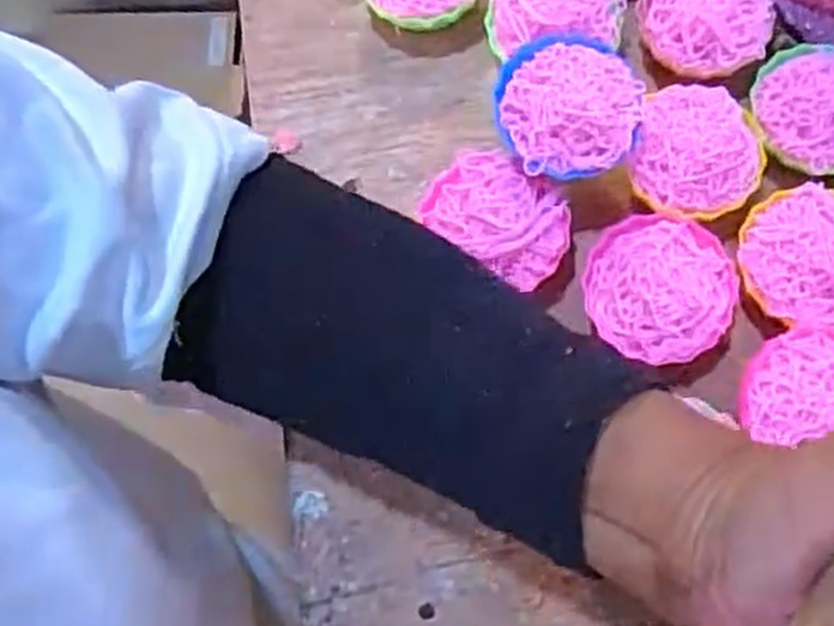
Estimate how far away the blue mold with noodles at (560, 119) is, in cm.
37.0
